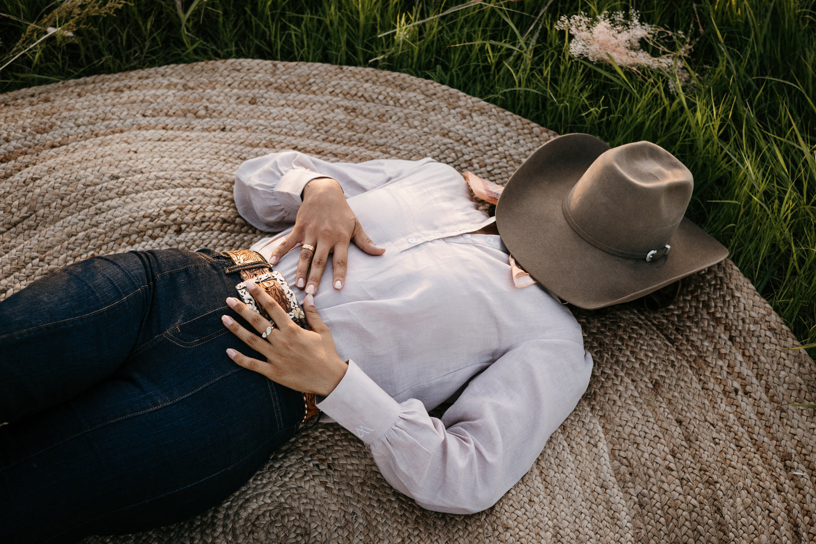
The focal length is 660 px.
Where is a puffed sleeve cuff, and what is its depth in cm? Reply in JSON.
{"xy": [361, 405], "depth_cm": 85.9}
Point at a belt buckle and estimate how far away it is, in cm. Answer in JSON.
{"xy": [276, 293], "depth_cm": 90.8}
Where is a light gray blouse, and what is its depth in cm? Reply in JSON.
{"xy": [430, 330], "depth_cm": 93.0}
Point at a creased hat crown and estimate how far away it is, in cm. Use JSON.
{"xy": [629, 200], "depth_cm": 93.5}
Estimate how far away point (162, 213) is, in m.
1.17
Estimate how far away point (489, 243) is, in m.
1.03
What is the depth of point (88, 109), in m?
1.28
